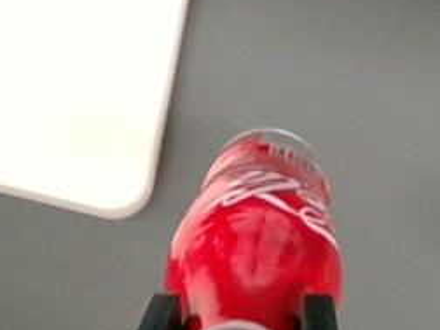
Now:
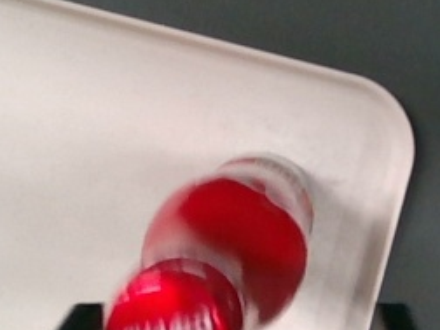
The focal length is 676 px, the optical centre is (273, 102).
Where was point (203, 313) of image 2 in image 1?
moved
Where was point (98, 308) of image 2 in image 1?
on the gripper
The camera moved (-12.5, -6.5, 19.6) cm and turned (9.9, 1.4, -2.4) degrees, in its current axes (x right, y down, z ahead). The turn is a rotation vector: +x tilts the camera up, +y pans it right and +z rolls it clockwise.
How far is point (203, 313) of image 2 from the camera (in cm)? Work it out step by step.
Match in image 1: it moved, so can't triangulate
Depth by eye ≈ 13.3 cm
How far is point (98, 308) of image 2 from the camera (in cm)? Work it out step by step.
Match in image 1: it moves with the camera, so can't triangulate
Depth by eye ≈ 14.1 cm
